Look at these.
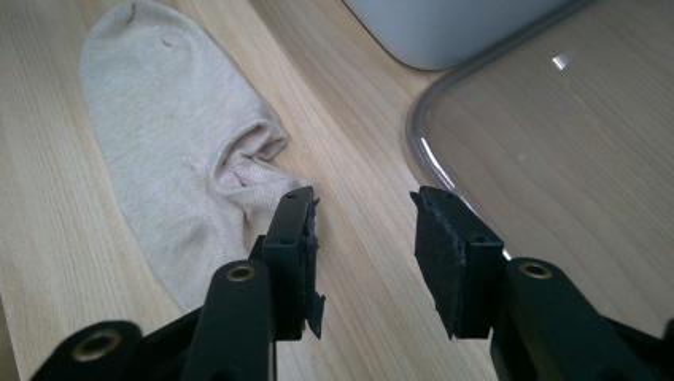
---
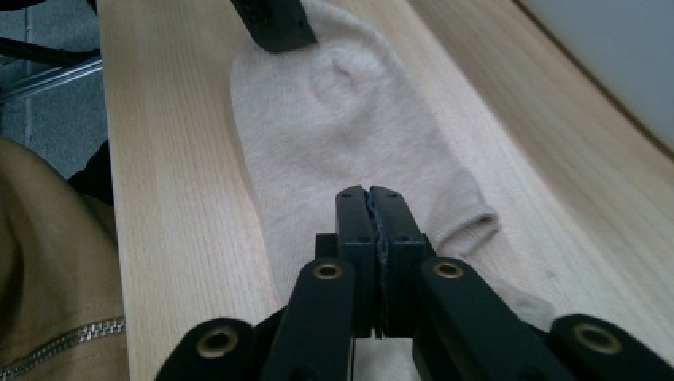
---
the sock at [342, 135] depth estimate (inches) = 6.0
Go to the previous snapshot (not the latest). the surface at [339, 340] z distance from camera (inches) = 5.7
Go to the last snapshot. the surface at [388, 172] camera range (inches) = 5.7
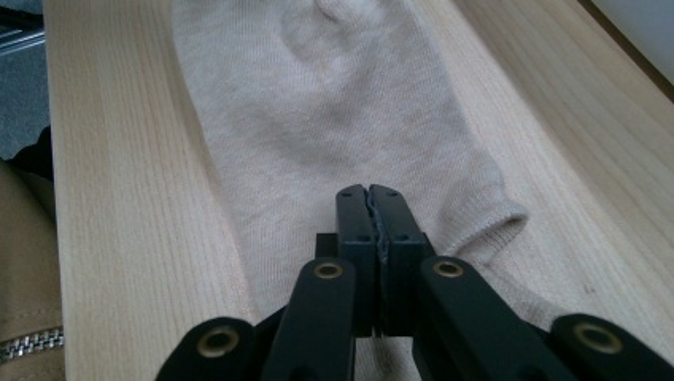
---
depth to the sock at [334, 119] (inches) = 4.7
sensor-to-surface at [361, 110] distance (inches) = 4.8
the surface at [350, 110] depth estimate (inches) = 4.8
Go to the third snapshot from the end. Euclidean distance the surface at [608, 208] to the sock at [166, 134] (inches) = 8.6
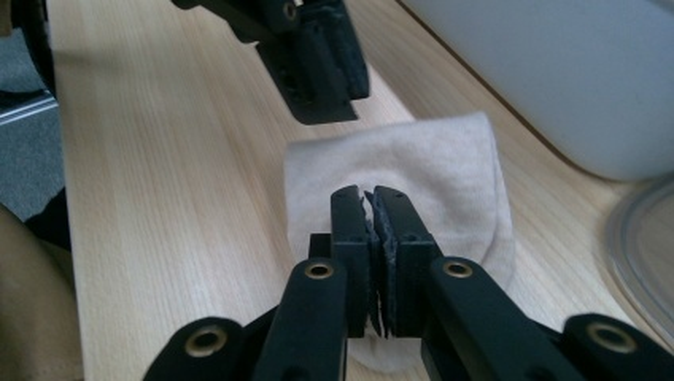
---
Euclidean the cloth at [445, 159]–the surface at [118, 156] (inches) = 6.6
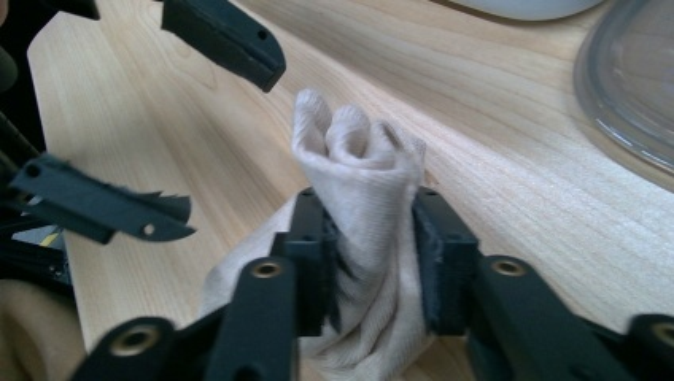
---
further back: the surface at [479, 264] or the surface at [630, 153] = surface at [630, 153]
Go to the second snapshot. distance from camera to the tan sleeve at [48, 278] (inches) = 6.4
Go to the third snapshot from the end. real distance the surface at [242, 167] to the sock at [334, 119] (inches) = 1.5
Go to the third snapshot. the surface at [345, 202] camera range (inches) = 3.1
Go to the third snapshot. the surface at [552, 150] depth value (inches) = 4.7
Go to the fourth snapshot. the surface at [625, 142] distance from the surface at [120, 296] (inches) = 8.4
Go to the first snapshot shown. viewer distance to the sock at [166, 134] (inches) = 7.2
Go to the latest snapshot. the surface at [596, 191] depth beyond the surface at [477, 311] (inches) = 1.3
